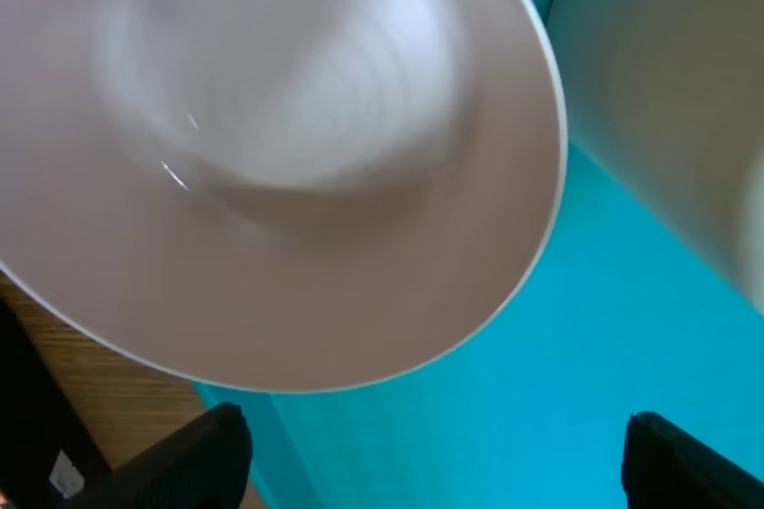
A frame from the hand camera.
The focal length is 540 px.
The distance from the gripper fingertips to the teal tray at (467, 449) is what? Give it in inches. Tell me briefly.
My estimate: 5.9 inches.
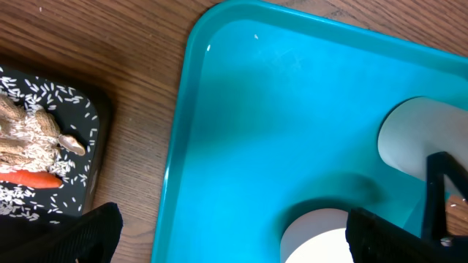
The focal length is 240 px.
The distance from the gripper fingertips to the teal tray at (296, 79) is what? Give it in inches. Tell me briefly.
My estimate: 6.3 inches.
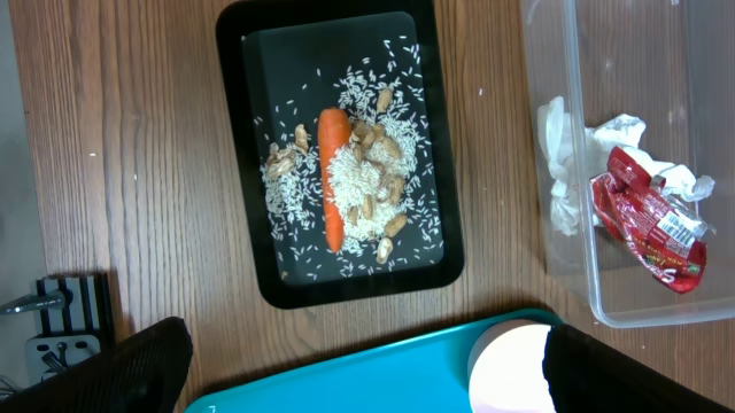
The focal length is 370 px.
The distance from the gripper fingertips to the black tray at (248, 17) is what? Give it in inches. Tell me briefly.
My estimate: 13.5 inches.
